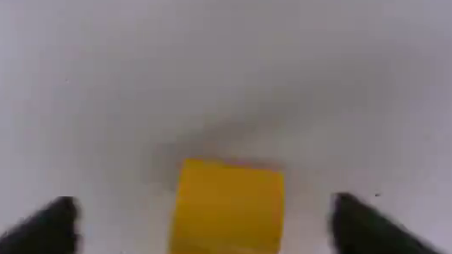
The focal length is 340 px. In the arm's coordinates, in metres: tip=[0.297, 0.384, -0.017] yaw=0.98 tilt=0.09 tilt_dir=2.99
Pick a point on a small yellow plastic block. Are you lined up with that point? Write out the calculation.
Small yellow plastic block: at (226, 211)
Going straight down, the gripper lands at: (206, 213)
Gap right in the picture: about 0.006 m
Gap up in the picture: about 0.003 m
Picture right, in the arm's axes = (cos(yaw), sin(yaw)) = (cos(0.98), sin(0.98)) = (0.557, 0.830)
Picture up, in the arm's axes = (-sin(yaw), cos(yaw)) = (-0.830, 0.557)
Move = gap right * picture right + gap up * picture up = 0.006 * (0.557, 0.830) + 0.003 * (-0.830, 0.557) = (0.001, 0.007) m
New position = tip + move = (0.297, 0.384) + (0.001, 0.007) = (0.298, 0.391) m
Distance to move = sqrt(0.001^2 + 0.007^2) = 0.007 m
Lined up (within 0.02 m)? 0.007 < 0.02, so yes
